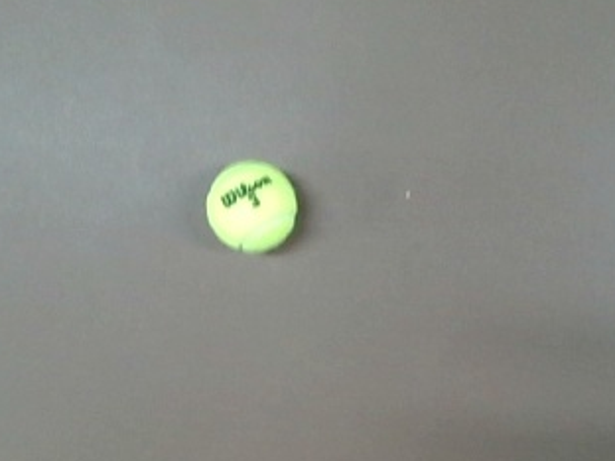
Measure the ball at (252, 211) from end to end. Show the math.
Physical size ≈ 6.7 cm
Edge pixels: (252, 162), (252, 253)
Size in pixels = 253 − 162 = 91 px
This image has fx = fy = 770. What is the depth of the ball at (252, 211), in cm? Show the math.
Depth = focal length × physical size / size in pixels = 770 × 6.7 / 91 = 56.7 cm
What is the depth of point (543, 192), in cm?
61.3
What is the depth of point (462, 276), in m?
0.625
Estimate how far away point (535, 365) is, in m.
0.632
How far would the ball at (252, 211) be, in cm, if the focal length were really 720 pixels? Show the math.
Depth = focal length × physical size / size in pixels = 720 × 6.7 / 91 = 53.0 cm
